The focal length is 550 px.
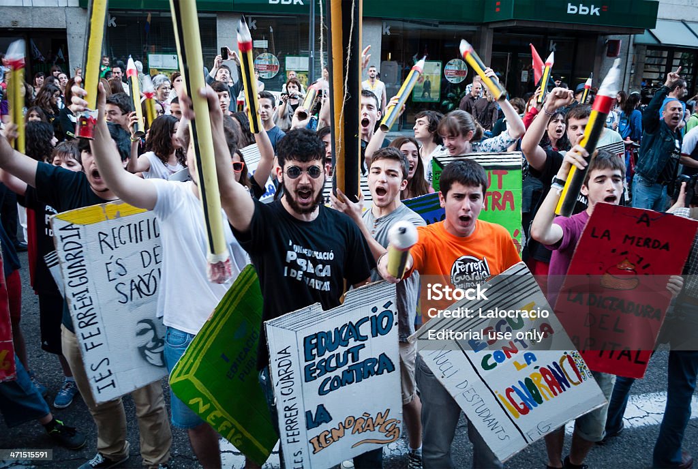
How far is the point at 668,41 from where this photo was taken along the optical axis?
1831cm

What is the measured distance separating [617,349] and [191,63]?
2366mm

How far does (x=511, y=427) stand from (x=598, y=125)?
1334 millimetres

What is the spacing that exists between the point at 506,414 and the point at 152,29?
49.3 feet

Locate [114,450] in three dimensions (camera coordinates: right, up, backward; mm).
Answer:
(-1276, -1179, -3000)

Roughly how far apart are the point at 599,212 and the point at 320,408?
1587 mm

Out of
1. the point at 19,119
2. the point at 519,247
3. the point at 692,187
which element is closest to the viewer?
the point at 19,119

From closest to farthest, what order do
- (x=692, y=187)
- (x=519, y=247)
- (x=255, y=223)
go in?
1. (x=255, y=223)
2. (x=692, y=187)
3. (x=519, y=247)

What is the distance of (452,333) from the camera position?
7.83ft

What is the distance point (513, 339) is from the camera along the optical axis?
2469 millimetres

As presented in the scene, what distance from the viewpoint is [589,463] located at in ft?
10.6

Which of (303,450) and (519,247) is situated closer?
(303,450)

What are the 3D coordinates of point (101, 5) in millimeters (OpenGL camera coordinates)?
(-784, 726, -1743)

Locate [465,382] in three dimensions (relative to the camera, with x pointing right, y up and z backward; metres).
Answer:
(0.51, -0.65, -2.41)

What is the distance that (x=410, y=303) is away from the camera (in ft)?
10.00

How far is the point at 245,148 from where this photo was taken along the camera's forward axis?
4207 millimetres

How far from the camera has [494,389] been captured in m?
2.43

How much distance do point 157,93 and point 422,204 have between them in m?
5.90

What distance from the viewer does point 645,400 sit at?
396 centimetres

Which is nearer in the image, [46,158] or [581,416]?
[581,416]

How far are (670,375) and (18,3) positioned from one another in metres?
17.2

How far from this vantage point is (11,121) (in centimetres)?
273

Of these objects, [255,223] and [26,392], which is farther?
[26,392]
